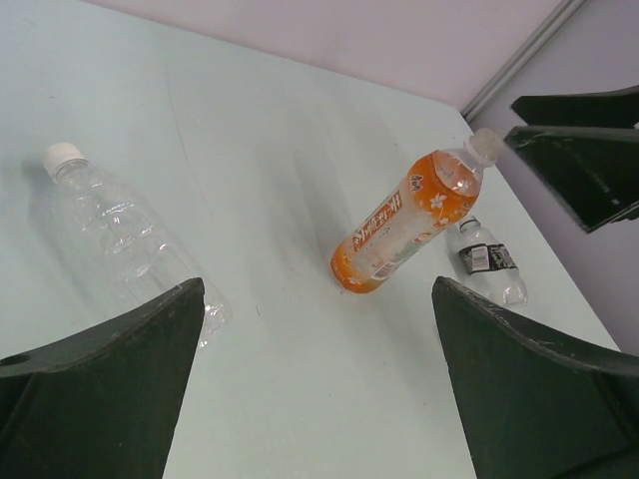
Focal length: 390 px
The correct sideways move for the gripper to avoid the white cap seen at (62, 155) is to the right.
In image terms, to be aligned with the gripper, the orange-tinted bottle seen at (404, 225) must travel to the left.
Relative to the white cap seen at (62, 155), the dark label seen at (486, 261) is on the right in the image.
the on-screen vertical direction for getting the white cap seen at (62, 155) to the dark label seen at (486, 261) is down
